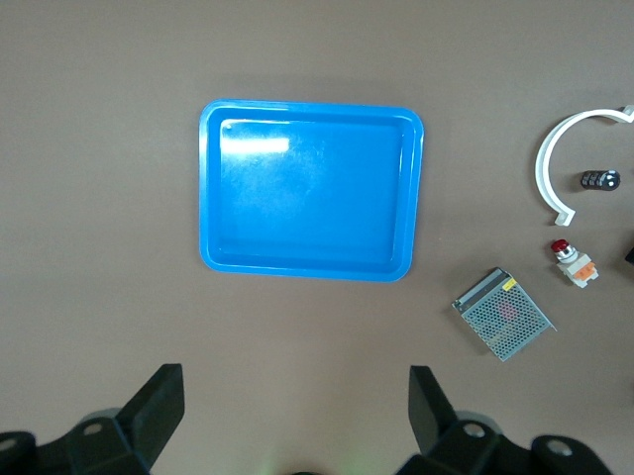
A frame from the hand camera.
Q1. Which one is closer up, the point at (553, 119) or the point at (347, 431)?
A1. point at (553, 119)

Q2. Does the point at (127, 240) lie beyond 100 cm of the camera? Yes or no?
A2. No.

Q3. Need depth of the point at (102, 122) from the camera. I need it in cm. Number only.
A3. 59.9

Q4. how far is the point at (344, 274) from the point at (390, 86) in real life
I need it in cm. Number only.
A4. 29.7

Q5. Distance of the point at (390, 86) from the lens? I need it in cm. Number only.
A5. 58.0

